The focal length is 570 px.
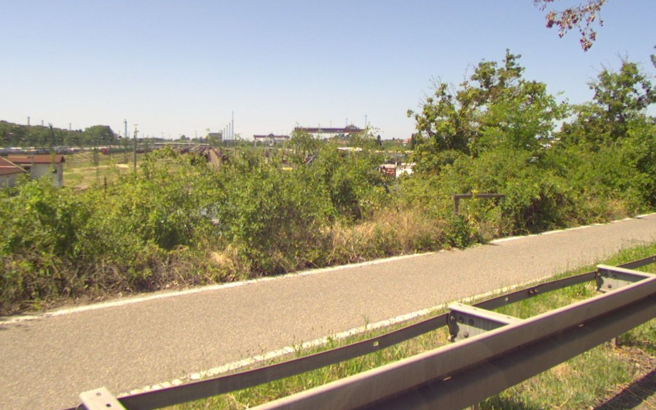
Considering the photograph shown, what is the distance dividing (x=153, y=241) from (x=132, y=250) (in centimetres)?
35

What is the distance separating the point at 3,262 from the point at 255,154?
4395mm

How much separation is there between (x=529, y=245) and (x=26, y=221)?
7773 mm

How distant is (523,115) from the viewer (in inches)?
646

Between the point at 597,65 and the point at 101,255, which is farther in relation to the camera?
the point at 597,65

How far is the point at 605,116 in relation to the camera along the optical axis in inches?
1204

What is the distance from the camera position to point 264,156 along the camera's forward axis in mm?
8563

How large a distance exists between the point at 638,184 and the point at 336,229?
47.7 feet

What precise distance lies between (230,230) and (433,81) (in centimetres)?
1358

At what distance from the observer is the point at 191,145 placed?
22.4 feet

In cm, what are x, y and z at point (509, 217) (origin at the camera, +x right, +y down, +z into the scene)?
(345, 21, 1127)

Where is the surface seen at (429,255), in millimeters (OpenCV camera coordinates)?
(1440, 683, 8430)

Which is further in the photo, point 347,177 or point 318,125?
point 318,125

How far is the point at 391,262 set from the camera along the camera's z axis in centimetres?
768

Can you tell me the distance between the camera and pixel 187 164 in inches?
269

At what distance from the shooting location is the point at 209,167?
710 cm

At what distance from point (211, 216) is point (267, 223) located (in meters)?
1.30

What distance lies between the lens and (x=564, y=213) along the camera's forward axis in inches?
525

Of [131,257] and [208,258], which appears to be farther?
[208,258]

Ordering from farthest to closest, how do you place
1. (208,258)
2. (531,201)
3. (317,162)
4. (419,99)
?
(419,99), (531,201), (317,162), (208,258)

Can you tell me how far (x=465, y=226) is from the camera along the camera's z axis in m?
9.61

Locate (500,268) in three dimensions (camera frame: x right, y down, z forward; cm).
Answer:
(224, 79, 779)

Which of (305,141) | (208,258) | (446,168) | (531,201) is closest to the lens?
(208,258)
